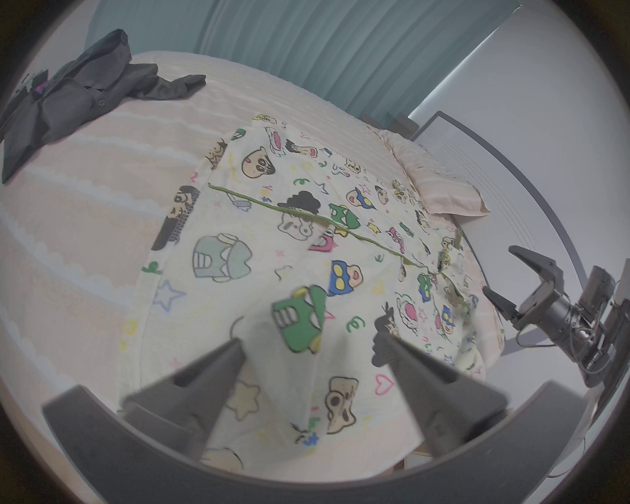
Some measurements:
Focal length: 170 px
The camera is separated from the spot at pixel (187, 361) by 7.5 centimetres.
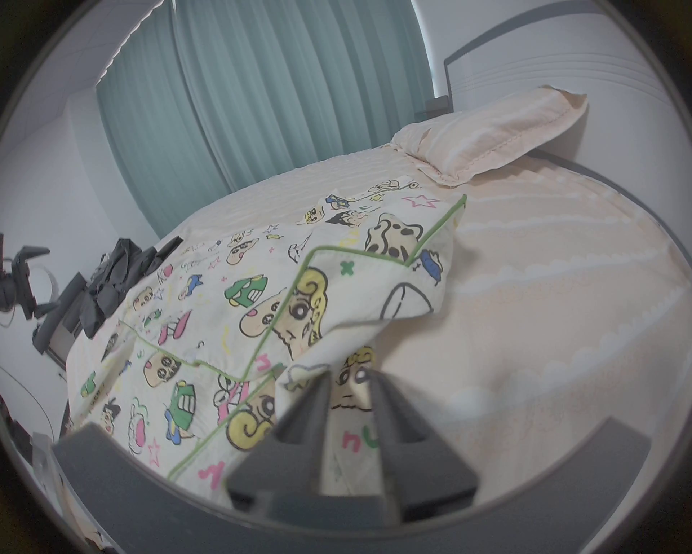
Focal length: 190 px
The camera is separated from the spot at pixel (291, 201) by 39.2 centimetres.
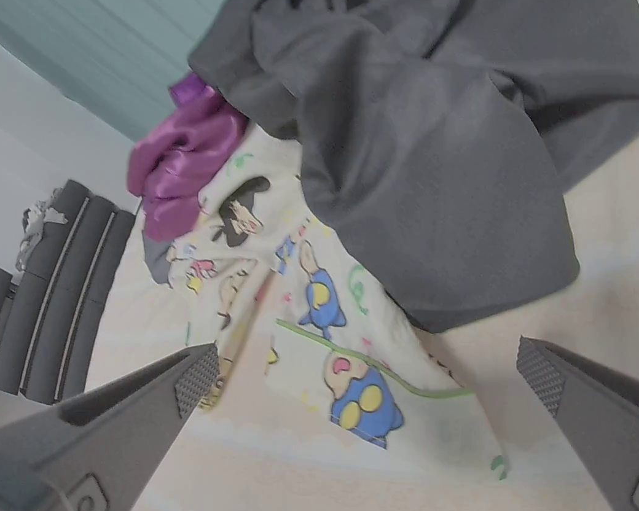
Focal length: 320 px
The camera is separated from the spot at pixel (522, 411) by 10.4 centimetres.
